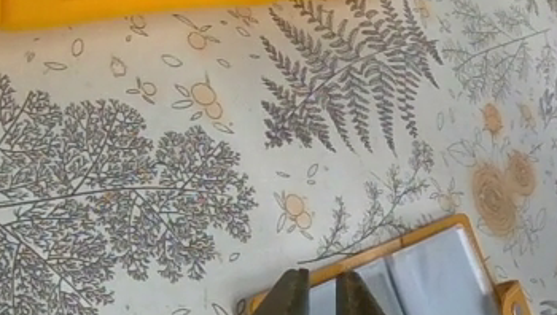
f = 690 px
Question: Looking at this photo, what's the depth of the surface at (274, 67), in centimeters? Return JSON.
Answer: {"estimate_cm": 31.3}

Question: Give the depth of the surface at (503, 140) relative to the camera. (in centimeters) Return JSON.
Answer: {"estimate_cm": 41.7}

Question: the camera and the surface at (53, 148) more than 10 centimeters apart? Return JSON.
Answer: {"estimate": true}

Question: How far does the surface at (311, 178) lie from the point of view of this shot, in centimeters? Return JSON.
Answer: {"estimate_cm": 30.4}

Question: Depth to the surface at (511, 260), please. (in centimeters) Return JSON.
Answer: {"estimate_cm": 38.1}

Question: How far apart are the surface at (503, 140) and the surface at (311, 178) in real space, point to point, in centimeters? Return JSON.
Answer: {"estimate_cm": 16.9}

